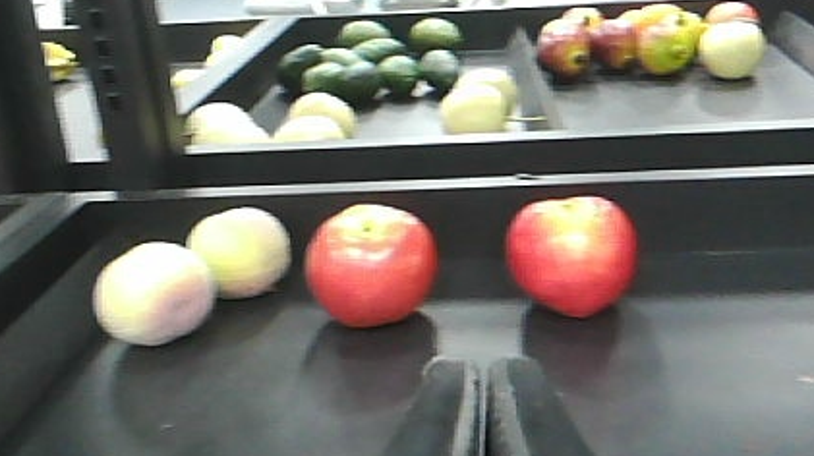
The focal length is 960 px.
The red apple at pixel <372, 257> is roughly 10cm across.
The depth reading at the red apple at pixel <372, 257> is 70cm.
